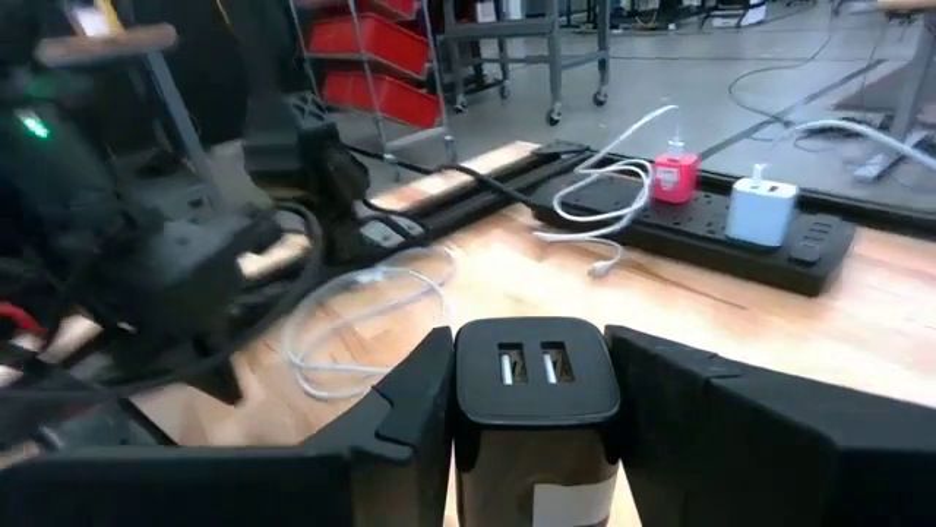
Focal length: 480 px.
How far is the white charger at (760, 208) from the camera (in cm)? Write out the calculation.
True size: about 5.2 cm
Edge pixels: (750, 244), (768, 181)
Size in the image = sqrt((768 - 750)^2 + (244 - 181)^2) = 66 px
Depth = focal length * true size / size in the image = 480 * 5.2 / 66 = 37.8 cm
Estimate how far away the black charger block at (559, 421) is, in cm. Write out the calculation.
True size: about 2.9 cm
Edge pixels: (458, 421), (619, 421)
Size in the image = 619 - 458 = 161 px
Depth = focal length * true size / size in the image = 480 * 2.9 / 161 = 8.6 cm
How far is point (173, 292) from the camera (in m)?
0.231
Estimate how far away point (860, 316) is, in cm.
33.8
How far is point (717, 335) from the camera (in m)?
0.342
